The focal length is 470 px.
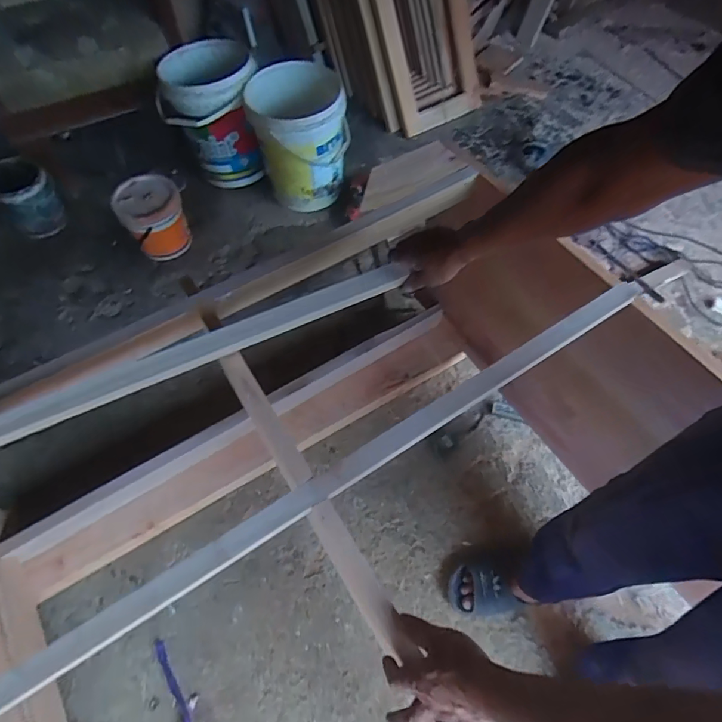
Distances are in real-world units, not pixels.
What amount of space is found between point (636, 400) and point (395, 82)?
179.3cm

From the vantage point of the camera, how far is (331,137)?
1.490 meters

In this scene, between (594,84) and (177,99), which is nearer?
(177,99)

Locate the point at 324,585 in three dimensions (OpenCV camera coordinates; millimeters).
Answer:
(-84, 516, 1073)

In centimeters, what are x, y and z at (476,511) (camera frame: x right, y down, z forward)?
(28.8, 37.5, 116.4)

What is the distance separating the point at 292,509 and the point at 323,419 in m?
0.616

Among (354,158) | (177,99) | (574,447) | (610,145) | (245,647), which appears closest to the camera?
(610,145)

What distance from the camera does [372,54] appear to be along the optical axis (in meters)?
2.080

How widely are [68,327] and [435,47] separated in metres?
1.868

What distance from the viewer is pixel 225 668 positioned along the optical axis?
3.234 ft

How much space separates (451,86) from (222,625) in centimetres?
215.6

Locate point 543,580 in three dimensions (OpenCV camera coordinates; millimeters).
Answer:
(341, 409, 870)

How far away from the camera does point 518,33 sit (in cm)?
229.6

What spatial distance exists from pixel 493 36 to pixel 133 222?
79.97 inches

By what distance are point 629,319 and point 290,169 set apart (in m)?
1.134

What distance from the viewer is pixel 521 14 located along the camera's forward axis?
7.608 feet

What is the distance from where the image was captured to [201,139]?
151.0cm

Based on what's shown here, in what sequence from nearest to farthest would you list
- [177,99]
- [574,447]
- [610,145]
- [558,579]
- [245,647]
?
[610,145]
[558,579]
[245,647]
[574,447]
[177,99]

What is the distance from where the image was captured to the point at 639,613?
1.051 metres

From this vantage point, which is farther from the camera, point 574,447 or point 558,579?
point 574,447

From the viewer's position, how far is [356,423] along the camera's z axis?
1270 mm

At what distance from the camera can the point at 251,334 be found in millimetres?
684

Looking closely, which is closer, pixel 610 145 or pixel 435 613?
pixel 610 145
